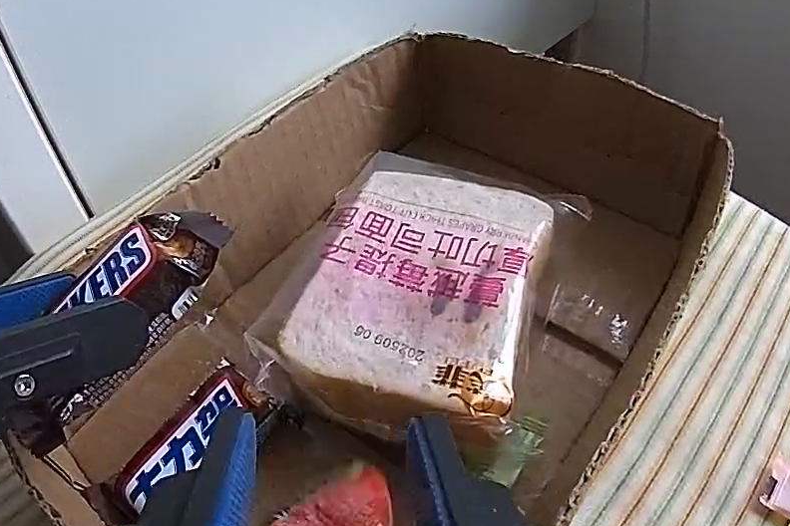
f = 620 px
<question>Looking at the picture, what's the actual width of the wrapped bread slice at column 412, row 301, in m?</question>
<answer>0.082 m</answer>
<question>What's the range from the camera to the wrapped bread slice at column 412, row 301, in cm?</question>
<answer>19.8 cm</answer>
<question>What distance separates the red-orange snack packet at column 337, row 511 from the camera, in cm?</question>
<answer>19.0 cm</answer>
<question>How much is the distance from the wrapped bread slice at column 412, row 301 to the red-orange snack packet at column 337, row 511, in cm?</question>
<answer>7.3 cm</answer>
